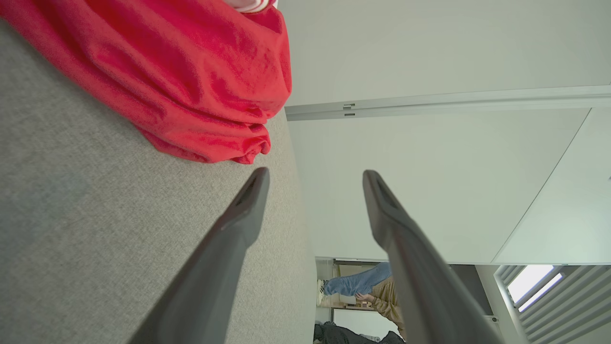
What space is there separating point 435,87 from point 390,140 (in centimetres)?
20.8

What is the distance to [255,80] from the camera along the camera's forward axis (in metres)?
0.16

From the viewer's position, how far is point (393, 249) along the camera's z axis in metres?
0.07

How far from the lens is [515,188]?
80.7cm

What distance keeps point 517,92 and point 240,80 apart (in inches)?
31.16

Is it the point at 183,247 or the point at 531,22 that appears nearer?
the point at 183,247

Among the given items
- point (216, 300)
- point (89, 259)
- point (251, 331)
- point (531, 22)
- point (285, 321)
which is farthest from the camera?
point (531, 22)

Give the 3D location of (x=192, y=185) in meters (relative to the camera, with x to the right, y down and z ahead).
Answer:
(-0.078, 0.014, 0.163)

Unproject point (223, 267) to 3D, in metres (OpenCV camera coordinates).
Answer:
(-0.023, 0.029, 0.066)

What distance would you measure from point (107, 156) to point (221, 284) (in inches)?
3.70

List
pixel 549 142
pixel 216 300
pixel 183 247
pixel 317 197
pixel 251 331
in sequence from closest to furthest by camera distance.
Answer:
pixel 216 300 < pixel 183 247 < pixel 251 331 < pixel 549 142 < pixel 317 197

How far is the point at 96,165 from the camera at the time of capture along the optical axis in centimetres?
10.6

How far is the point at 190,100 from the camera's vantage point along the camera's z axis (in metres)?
0.13

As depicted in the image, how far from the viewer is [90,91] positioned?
0.331 feet

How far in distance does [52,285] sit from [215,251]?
0.09 meters

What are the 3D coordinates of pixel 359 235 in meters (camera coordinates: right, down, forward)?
(0.276, 0.350, 1.152)

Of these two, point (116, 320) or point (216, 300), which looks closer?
point (216, 300)

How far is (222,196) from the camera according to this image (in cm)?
19.6

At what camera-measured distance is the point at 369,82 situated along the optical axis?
0.67 meters

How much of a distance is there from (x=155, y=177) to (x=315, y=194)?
0.89m

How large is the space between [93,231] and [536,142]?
1016mm

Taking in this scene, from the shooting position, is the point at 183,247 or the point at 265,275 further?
the point at 265,275

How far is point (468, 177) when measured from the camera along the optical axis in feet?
2.65
